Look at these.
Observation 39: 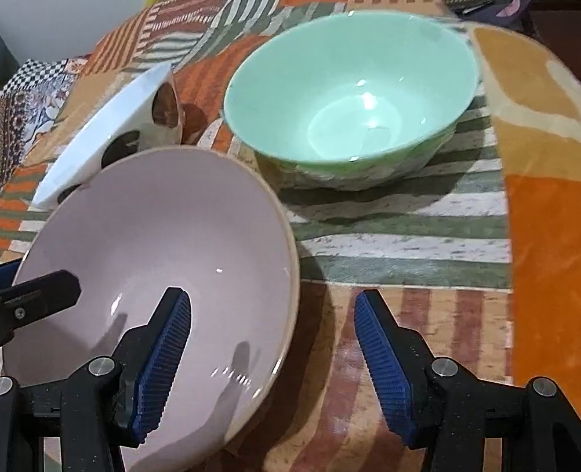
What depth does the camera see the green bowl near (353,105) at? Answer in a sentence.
The distance from the camera to the green bowl near (353,105) comes out to 0.226 meters.
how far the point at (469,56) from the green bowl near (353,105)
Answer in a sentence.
The distance separating the point at (469,56) and the green bowl near (353,105) is roughly 0.088 meters.
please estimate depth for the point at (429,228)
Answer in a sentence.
Judging by eye, the point at (429,228) is 0.162 meters from the camera.
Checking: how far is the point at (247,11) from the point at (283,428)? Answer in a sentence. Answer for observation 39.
The point at (247,11) and the point at (283,428) are 0.543 meters apart.
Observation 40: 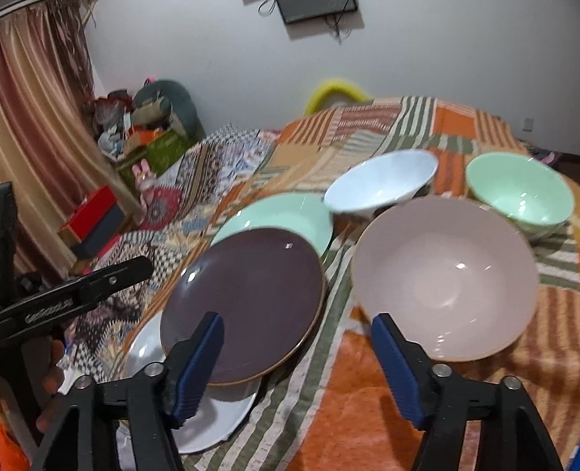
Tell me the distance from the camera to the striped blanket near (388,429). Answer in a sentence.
The z-distance from the camera to the striped blanket near (388,429) is 0.143 meters.
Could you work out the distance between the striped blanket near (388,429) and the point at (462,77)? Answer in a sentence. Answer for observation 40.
distance from the striped blanket near (388,429) to the point at (462,77) is roughly 1.640 meters
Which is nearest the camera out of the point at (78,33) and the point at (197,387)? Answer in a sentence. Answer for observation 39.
Of the point at (78,33) and the point at (197,387), the shallower in depth is the point at (197,387).
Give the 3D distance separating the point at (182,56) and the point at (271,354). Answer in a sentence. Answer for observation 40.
Going straight from the point at (182,56) to the point at (271,354) covers 1.813 meters.
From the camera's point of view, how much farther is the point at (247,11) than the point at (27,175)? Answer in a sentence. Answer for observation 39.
The distance from the camera to the point at (247,11) exceeds that to the point at (27,175) by 0.130 meters.
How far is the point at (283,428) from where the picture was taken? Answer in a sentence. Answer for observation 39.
The z-distance from the camera to the point at (283,428) is 0.130 meters.
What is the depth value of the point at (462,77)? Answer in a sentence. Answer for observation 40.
The camera sees the point at (462,77) at a depth of 1.037 meters.
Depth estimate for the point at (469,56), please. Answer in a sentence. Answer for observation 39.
The distance from the camera to the point at (469,56) comes out to 0.157 meters.
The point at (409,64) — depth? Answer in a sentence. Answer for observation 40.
The camera is separated from the point at (409,64) by 1.099 meters.
